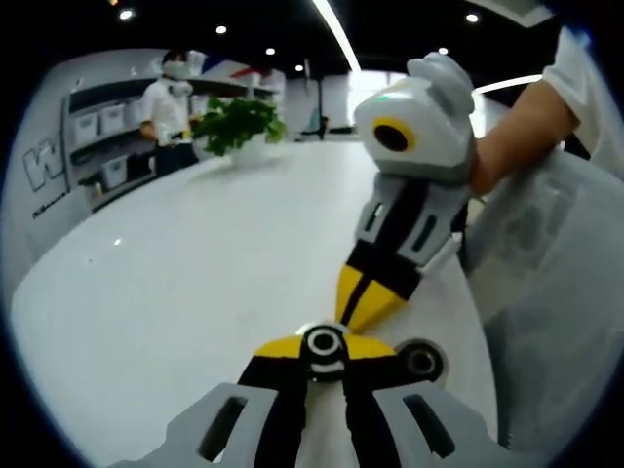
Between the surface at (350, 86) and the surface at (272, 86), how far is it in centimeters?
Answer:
~186.8 cm
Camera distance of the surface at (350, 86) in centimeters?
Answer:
~393.3 cm
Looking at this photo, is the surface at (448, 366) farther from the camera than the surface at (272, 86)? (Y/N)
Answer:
N
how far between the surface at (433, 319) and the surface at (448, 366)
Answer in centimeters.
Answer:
~5.9 cm
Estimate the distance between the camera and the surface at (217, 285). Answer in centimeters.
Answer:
~19.3 cm
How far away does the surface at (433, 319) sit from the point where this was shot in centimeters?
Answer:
~15.1 cm
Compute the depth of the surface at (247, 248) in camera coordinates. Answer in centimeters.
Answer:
~25.4 cm
